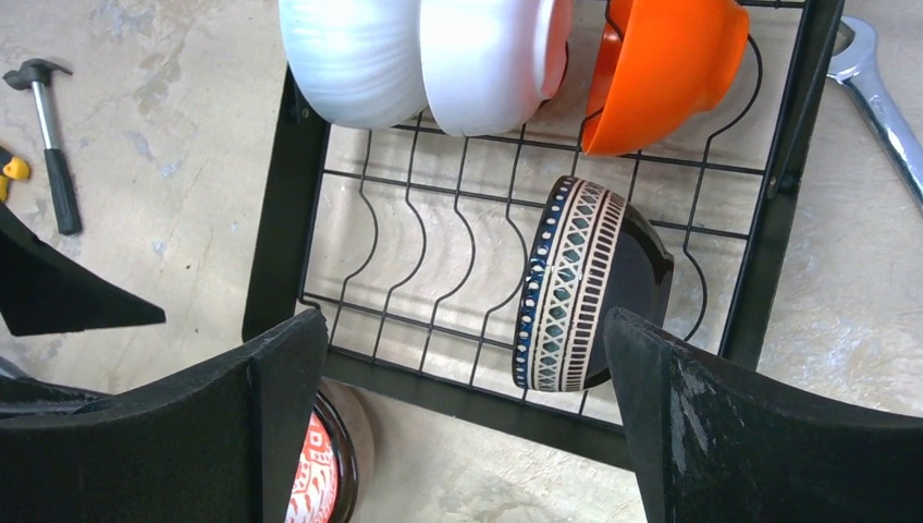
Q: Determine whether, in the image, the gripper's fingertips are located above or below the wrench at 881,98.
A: Below
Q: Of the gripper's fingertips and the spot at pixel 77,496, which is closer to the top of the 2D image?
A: The gripper's fingertips
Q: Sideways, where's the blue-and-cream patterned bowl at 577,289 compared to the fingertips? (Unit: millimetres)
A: 46 millimetres right
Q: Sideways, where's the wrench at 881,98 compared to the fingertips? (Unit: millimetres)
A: 225 millimetres right
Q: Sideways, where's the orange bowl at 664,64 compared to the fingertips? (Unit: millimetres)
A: 81 millimetres right
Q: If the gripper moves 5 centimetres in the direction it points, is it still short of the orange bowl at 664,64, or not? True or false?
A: True
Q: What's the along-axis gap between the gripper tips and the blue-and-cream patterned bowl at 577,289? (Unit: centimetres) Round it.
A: 3 centimetres
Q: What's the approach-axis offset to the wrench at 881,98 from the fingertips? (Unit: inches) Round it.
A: 6 inches
